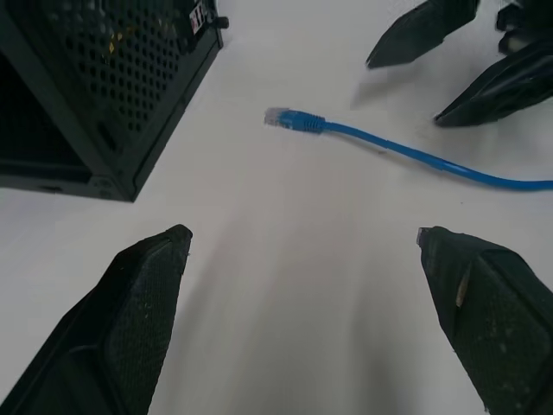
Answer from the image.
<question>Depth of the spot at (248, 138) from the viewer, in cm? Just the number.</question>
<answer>22.5</answer>
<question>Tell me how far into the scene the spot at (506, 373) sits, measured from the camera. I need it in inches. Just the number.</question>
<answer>2.5</answer>
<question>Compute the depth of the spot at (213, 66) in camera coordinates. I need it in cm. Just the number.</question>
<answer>28.9</answer>
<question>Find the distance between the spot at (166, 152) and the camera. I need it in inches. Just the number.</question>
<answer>8.9</answer>
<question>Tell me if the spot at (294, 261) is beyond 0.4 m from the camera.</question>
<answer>no</answer>
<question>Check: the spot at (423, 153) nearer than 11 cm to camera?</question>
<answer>no</answer>
